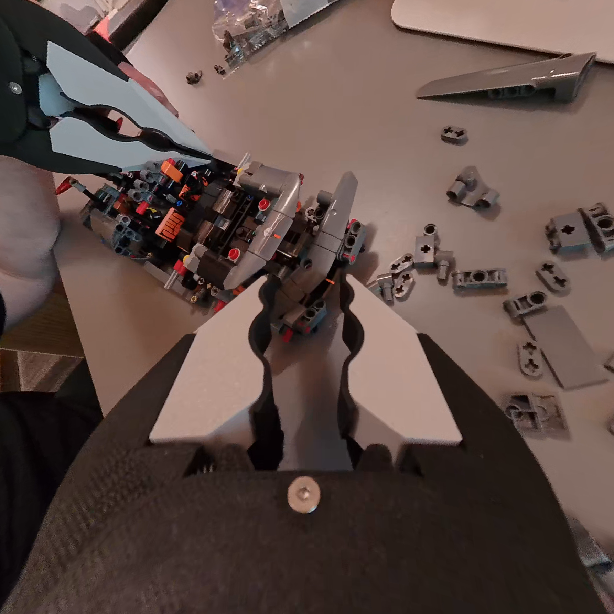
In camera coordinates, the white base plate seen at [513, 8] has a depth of 17.1 centimetres.
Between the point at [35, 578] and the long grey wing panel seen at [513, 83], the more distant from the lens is the long grey wing panel seen at [513, 83].
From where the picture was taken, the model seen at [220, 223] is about 18.2 centimetres away.
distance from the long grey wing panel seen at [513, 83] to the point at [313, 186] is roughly 12.6 centimetres
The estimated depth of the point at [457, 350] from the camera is 13.7 centimetres.
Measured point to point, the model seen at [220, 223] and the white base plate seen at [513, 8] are 22.9 centimetres apart.
